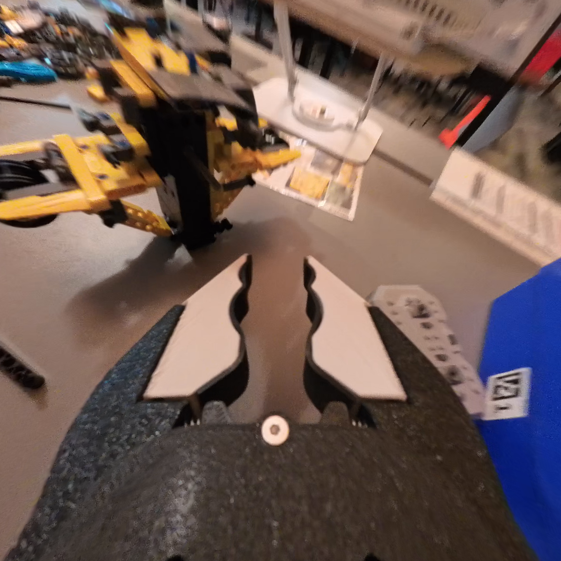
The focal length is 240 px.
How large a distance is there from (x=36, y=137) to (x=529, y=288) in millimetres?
503

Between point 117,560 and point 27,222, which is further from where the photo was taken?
point 27,222

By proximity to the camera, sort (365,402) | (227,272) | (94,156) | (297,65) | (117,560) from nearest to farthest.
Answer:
(117,560) < (365,402) < (227,272) < (94,156) < (297,65)

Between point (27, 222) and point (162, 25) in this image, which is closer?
point (27, 222)

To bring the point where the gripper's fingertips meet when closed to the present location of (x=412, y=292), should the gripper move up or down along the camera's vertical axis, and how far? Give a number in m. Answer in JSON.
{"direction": "down", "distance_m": 0.024}

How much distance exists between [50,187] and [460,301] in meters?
0.351

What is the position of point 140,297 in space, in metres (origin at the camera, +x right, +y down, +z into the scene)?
(-0.106, 0.013, 0.178)

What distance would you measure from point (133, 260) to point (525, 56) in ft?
1.292

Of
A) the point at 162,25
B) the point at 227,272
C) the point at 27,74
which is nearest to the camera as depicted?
the point at 227,272

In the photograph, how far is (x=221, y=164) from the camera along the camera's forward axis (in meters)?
0.165

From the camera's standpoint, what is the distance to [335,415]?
5.8cm

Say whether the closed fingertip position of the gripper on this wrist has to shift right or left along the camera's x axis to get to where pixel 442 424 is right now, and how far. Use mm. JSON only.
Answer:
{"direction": "right", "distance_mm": 39}

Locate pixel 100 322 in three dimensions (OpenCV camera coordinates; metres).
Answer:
(-0.125, 0.029, 0.163)

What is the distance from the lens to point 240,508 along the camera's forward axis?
41mm

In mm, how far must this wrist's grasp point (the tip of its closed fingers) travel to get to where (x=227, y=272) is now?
47

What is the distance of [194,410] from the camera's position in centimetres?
6.3

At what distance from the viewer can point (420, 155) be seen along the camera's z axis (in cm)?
42.3

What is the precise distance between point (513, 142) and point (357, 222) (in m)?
4.253

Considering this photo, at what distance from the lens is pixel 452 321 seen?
23.8 cm

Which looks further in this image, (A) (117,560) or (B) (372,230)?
(B) (372,230)

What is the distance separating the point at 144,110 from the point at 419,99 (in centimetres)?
412.0

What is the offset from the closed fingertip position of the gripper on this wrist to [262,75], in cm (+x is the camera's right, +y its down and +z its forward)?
(-3.5, -37.7, 29.7)

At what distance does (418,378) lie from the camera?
0.067 metres

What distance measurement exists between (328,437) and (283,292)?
0.528ft

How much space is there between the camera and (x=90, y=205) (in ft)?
0.410

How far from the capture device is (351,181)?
1.085ft

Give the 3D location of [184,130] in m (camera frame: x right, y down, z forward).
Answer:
(-0.054, -0.084, 0.132)
